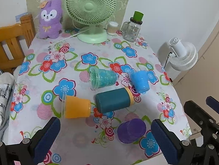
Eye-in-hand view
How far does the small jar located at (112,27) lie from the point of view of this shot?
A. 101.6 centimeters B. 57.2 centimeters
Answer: B
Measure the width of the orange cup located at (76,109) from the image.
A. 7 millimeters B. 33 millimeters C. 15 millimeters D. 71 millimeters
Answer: D
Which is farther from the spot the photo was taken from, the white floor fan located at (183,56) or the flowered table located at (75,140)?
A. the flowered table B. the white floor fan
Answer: B
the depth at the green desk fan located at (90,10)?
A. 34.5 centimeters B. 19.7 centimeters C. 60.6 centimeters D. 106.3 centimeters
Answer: A
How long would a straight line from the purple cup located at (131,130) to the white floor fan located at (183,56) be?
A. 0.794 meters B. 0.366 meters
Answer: A
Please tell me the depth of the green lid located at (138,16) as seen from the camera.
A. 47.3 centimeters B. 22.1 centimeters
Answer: A
